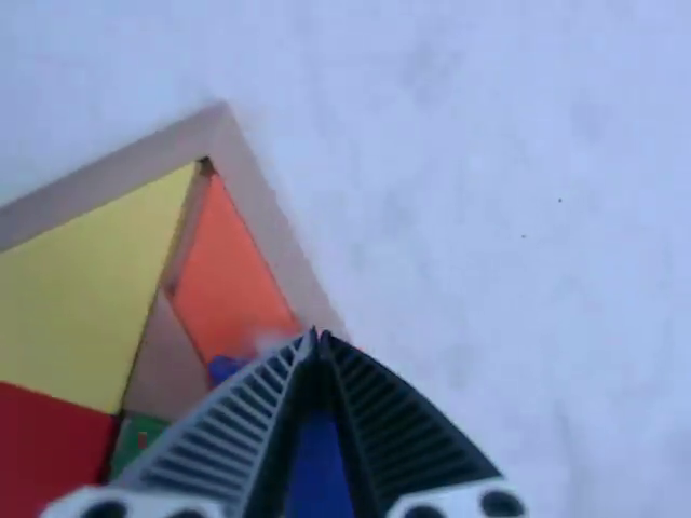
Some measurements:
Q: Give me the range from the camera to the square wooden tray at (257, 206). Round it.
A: 5 inches
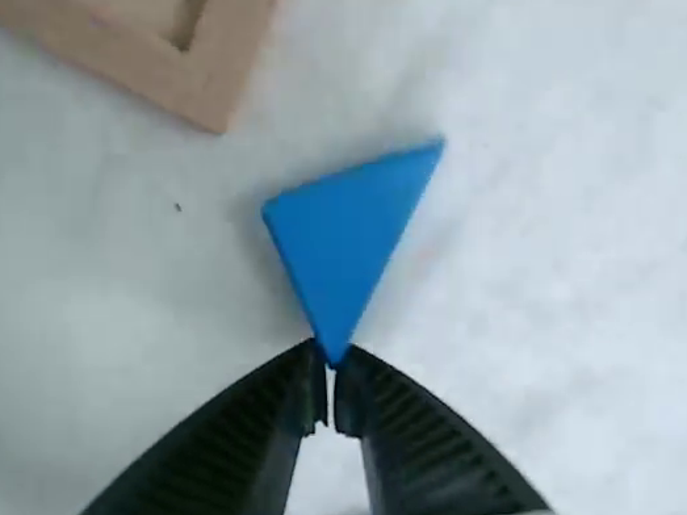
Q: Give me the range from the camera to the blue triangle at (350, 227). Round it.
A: 4 inches
